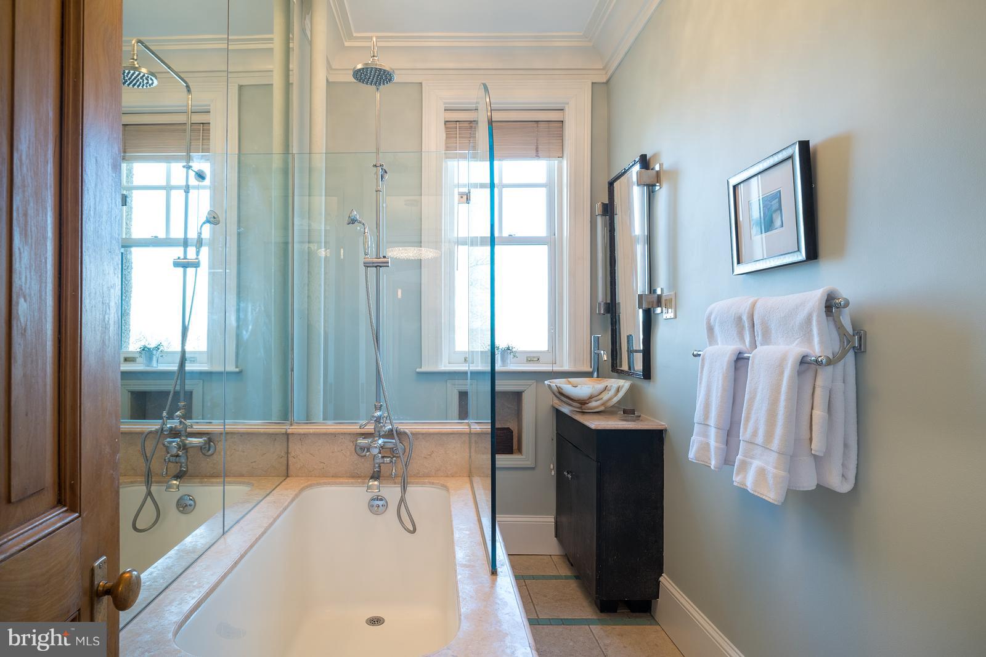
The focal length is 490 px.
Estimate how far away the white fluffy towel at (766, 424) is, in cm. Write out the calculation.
Edges: (780, 345), (757, 496)
Actual size ≈ 38.3 cm
Apparent size = √((780 - 757)² + (496 - 345)²) = 153 px
Distance from the camera = focal length · actual size / apparent size = 490 · 38.3 / 153 = 122.7 cm
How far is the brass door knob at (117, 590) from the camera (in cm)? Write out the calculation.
Edges: (95, 590), (140, 590)
Actual size ≈ 6.7 cm
Apparent size = 140 - 95 = 45 px
Distance from the camera = focal length · actual size / apparent size = 490 · 6.7 / 45 = 73.0 cm
